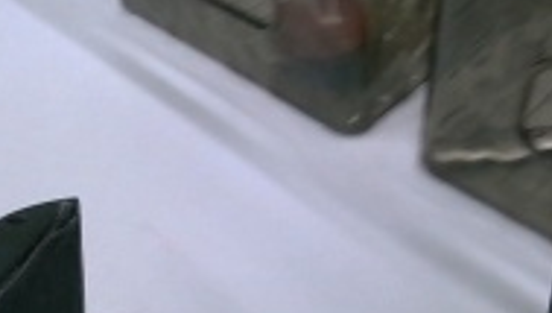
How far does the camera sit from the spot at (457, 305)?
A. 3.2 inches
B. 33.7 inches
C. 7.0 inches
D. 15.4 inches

C. 7.0 inches

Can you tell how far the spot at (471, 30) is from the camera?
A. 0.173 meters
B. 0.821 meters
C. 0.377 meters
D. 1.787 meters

A. 0.173 meters

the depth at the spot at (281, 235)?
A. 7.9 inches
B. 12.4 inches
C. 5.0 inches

A. 7.9 inches

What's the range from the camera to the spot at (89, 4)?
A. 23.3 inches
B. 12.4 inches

B. 12.4 inches

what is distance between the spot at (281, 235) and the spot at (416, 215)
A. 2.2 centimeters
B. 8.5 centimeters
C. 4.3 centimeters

C. 4.3 centimeters

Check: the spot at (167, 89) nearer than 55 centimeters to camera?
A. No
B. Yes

B. Yes

